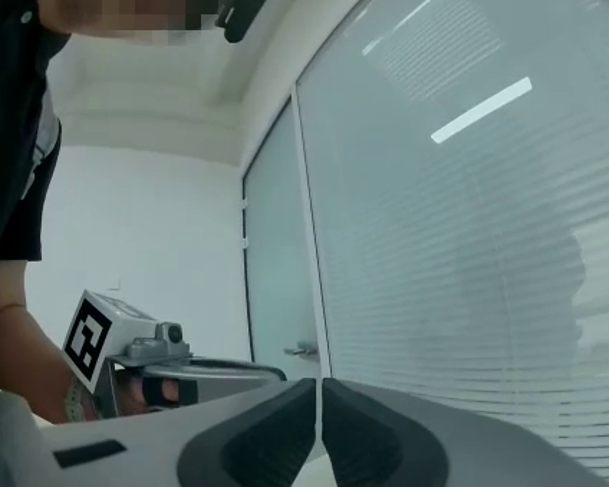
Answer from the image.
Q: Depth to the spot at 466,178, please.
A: Looks like 381 mm.
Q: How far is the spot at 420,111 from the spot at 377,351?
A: My estimate is 655 mm.
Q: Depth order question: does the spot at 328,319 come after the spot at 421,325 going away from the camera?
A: yes
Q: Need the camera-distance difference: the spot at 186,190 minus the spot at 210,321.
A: It's 236 mm deeper.
